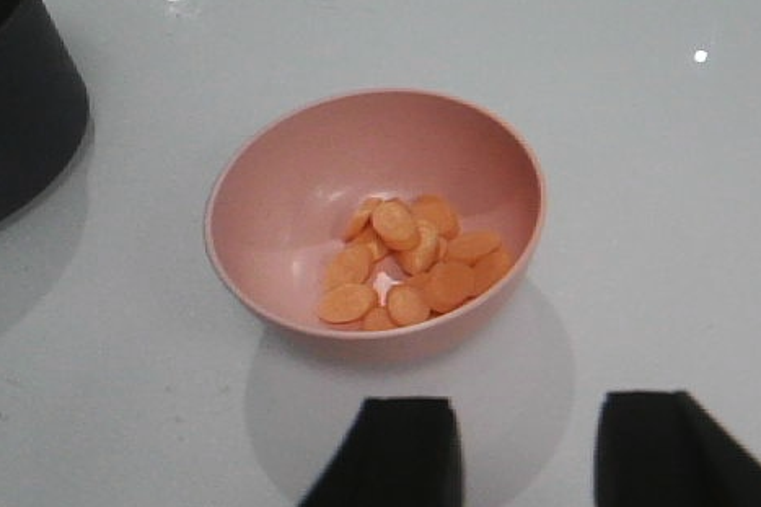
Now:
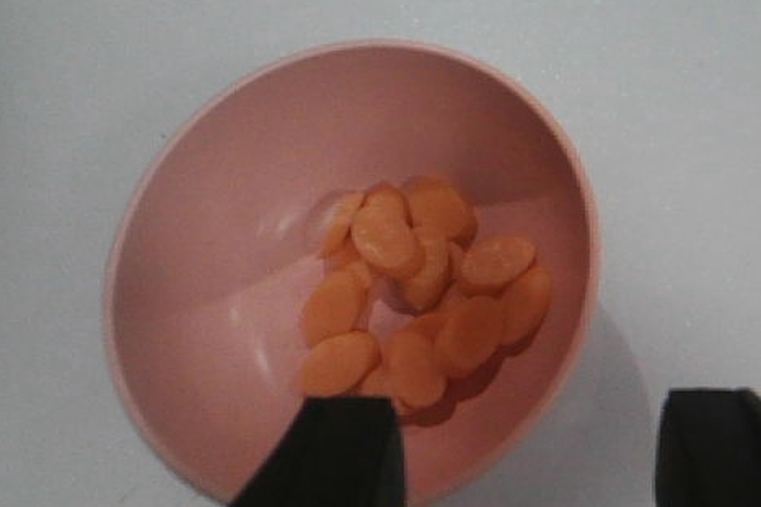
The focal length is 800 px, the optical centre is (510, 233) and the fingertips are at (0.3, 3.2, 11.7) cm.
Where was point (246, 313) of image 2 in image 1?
[288, 266]
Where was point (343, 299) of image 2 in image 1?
[359, 264]
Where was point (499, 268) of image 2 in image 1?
[473, 250]
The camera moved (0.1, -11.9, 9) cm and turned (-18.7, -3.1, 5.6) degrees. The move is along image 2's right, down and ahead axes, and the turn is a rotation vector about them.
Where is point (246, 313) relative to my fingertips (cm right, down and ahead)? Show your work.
Same point in image 1: (288, 266)
Lens distortion: small
With the camera's turn undone = (288, 266) rotated by (18.7, 3.1, -5.6) degrees = (318, 21)
Shift in y = 21 - 313 = -292 px
Pixels from centre = 21 - 233 = -212 px
Depth = (focal length × move down - pixels from centre × move ahead) / shift = (800 × (-11.9) - (-212) × 9) / (-292) = (-9520 - (-1908)) / (-292) = -7612 / (-292) = 26.1 cm
Right of the camera = (x - centre x) × depth / focal length = (246 - 510) × 26.1 / 800 = -8.6 cm
Down from the camera = (y - centre y) × depth / focal length = (313 - 233) × 26.1 / 800 = 2.6 cm
Offset = (right, down, depth) - fingertips = (-8.6, 2.6, 26.1) - (0.3, 3.2, 11.7) = (-8.9, -0.6, 14.4) cm
Would the fingertips close on that exact spot? no
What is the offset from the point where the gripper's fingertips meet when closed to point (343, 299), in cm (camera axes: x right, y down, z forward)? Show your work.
Same point in image 1: (359, 264)
Lens distortion: small
With the camera's turn undone = (359, 264) rotated by (18.7, 3.1, -5.6) degrees = (389, 11)
Shift in y = 11 - 299 = -288 px
Pixels from centre = 11 - 233 = -222 px
Depth = (focal length × move down - pixels from centre × move ahead) / shift = (800 × (-11.9) - (-222) × 9) / (-288) = (-9520 - (-1998)) / (-288) = -7522 / (-288) = 26.1 cm
Right of the camera = (x - centre x) × depth / focal length = (343 - 510) × 26.1 / 800 = -5.4 cm
Down from the camera = (y - centre y) × depth / focal length = (299 - 233) × 26.1 / 800 = 2.2 cm
Offset = (right, down, depth) - fingertips = (-5.4, 2.2, 26.1) - (0.3, 3.2, 11.7) = (-5.7, -1.0, 14.4) cm
Would the fingertips close on that exact spot? no
